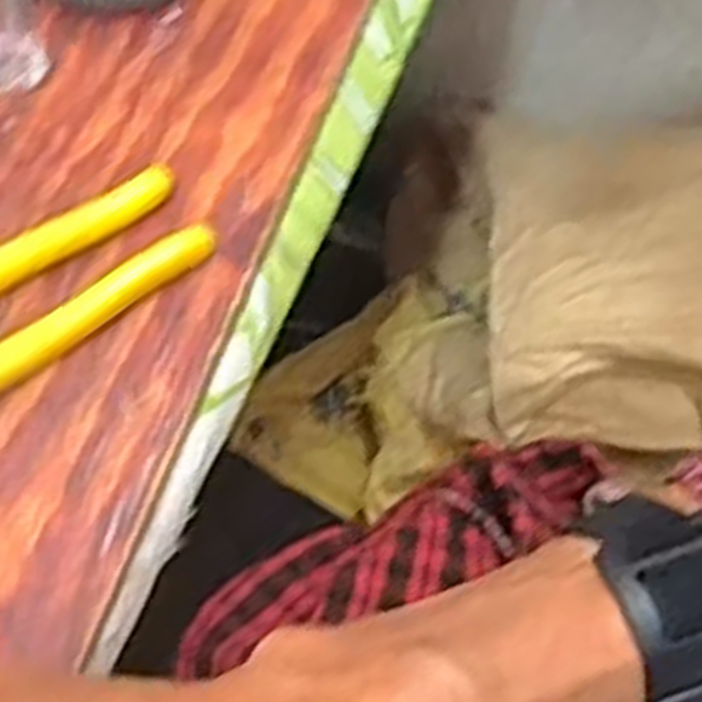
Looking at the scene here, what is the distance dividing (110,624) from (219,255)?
0.13 m

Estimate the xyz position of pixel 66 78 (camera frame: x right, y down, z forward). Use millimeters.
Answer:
(-101, -97, 438)

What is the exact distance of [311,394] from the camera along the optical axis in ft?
3.52

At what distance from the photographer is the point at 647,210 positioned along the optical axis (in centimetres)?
90.5

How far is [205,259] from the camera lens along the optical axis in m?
0.41

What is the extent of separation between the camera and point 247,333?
42.9 centimetres

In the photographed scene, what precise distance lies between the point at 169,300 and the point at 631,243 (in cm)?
53.0

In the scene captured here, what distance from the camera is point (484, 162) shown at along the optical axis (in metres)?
0.93

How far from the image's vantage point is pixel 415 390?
958 mm

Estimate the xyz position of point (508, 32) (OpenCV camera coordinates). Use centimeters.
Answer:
(12.1, -24.8, 99.6)

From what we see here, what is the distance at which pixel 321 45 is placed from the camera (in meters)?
0.46

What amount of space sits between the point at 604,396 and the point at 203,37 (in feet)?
1.59

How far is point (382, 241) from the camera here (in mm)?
1214

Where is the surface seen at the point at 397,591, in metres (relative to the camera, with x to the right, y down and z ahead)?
(0.019, 0.099, 0.512)

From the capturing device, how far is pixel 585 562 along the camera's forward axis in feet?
1.06

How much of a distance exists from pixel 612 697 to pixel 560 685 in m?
0.01

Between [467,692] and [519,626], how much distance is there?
2.5 centimetres

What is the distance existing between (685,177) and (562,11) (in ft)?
0.66
